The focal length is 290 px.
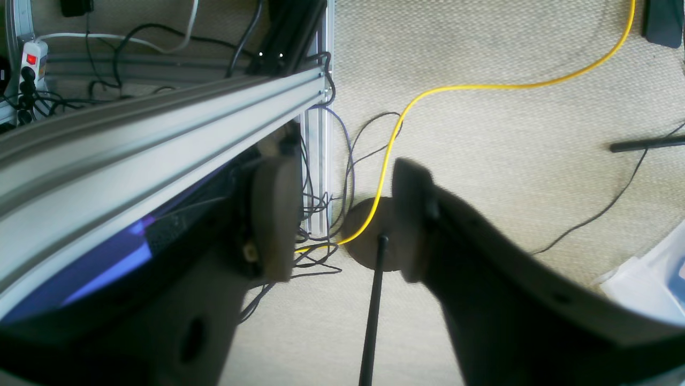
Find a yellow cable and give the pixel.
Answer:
(481, 87)

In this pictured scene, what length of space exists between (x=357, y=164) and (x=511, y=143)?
35.6 centimetres

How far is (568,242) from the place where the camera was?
0.733 metres

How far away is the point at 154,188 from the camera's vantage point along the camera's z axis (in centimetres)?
20.7

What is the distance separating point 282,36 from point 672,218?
0.924 meters

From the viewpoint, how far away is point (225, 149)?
291 millimetres

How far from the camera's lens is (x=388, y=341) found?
1.016 m

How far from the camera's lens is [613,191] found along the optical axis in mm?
662

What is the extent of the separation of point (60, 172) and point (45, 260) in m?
0.044

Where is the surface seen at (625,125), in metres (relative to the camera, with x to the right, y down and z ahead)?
(0.588, -0.142, 0.602)

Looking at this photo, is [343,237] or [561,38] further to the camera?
[343,237]

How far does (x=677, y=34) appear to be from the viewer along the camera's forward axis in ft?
1.680

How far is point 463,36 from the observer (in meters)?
0.593

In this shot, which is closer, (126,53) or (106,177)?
(106,177)

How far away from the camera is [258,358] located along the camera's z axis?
1.231 metres

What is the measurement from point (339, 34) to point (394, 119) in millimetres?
221

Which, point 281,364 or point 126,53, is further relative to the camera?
point 281,364

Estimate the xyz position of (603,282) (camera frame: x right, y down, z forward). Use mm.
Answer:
(680, 231, 757)
